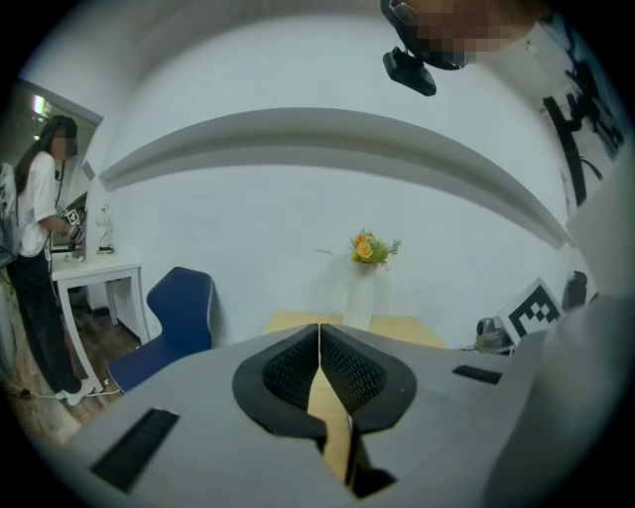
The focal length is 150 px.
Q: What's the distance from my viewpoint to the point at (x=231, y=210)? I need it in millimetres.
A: 600 millimetres
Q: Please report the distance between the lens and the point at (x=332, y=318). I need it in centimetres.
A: 55.1 centimetres
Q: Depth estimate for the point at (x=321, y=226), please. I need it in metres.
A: 0.583 metres
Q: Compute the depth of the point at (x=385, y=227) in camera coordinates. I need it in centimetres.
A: 56.9 centimetres
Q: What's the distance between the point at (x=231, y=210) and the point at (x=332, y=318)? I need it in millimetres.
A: 626 millimetres
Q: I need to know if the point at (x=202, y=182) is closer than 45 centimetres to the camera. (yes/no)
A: no
